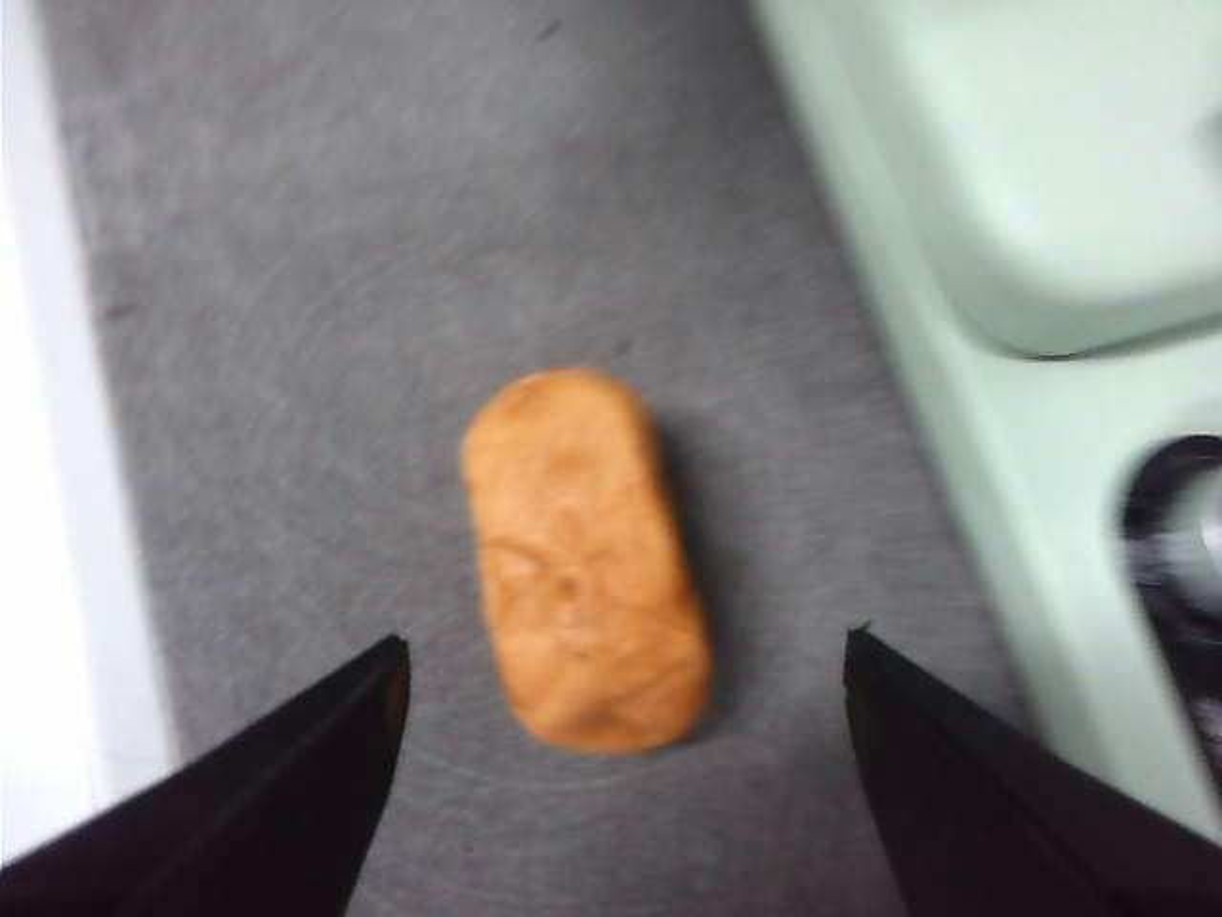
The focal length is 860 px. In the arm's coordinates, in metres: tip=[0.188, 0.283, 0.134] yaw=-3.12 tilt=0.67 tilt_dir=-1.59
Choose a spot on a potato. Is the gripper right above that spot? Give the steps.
Potato: at (583, 554)
Spot straight below the gripper: (617, 682)
Offset right in the image ≈ -0.008 m
Offset up in the image ≈ 0.027 m
Image right, in the arm's axes = (cos(yaw), sin(yaw)) = (cos(-3.12), sin(-3.12)) = (-1.000, -0.022)
Image up, in the arm's axes = (-sin(yaw), cos(yaw)) = (0.022, -1.000)
Move = offset right × image right + offset up × image up = -0.008 × (-1.000, -0.022) + 0.027 × (0.022, -1.000) = (0.009, -0.027) m
Goal = tip + move = (0.188, 0.283) + (0.009, -0.027) = (0.197, 0.256) m
Distance to move = √(0.009² + (-0.027)²) = 0.028 m
Lined up (within 0.02 m)? 0.028 ≥ 0.02, so no
